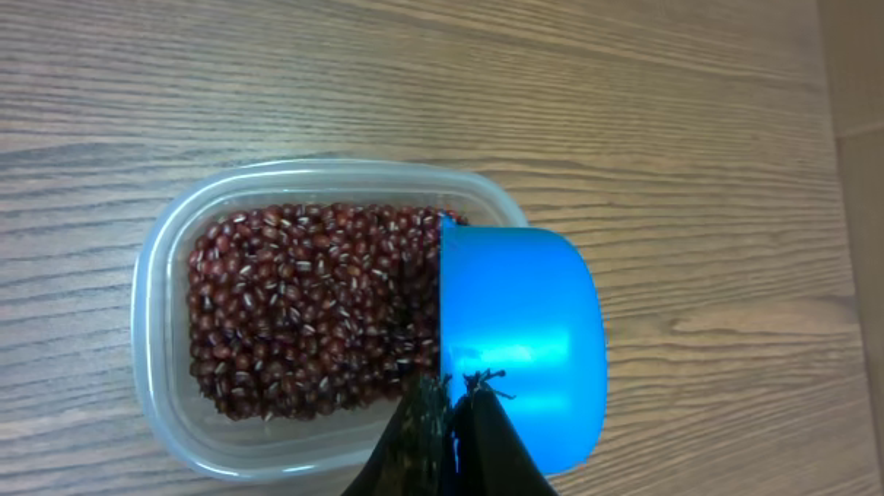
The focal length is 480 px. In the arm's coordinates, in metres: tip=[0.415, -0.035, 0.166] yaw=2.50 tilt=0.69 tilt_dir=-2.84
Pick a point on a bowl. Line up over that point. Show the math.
Bowl: at (254, 450)
Where the gripper would land: (341, 339)
Gap right in the image ≈ -0.033 m
Gap up in the image ≈ -0.038 m
Image right, in the arm's axes = (cos(yaw), sin(yaw)) = (cos(2.50), sin(2.50)) = (-0.801, 0.598)
Image up, in the arm's axes = (-sin(yaw), cos(yaw)) = (-0.598, -0.801)
Move = gap right × image right + gap up × image up = -0.033 × (-0.801, 0.598) + (-0.038) × (-0.598, -0.801) = (0.049, 0.011) m
Target = tip + move = (0.415, -0.035) + (0.049, 0.011) = (0.464, -0.024) m
Length of the move = √(0.049² + 0.011²) = 0.050 m
Lined up before moving (within 0.02 m)? 0.050 ≥ 0.02, so no
